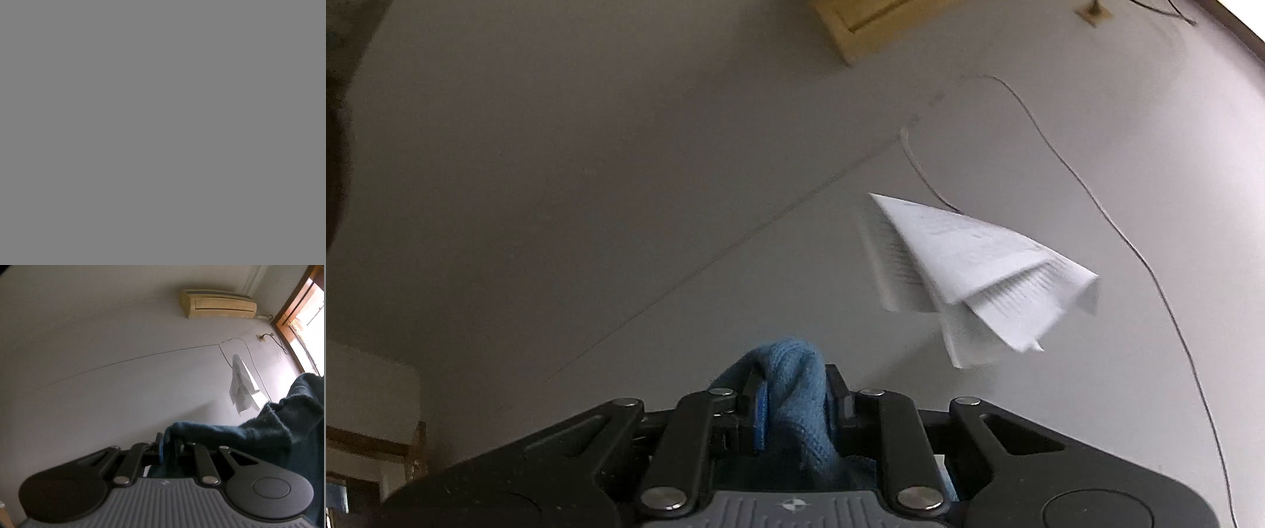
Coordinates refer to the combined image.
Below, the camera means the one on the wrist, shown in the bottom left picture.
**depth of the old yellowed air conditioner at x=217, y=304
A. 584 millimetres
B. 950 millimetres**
B. 950 millimetres

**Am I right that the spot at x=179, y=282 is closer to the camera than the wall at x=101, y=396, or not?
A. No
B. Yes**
A. No

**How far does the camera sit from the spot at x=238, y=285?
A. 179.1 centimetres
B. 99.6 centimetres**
B. 99.6 centimetres

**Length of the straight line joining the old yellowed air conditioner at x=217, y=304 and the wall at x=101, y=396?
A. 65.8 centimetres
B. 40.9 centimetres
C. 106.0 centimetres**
C. 106.0 centimetres

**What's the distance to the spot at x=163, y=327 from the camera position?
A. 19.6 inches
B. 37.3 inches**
B. 37.3 inches

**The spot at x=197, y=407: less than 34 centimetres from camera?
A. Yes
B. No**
B. No

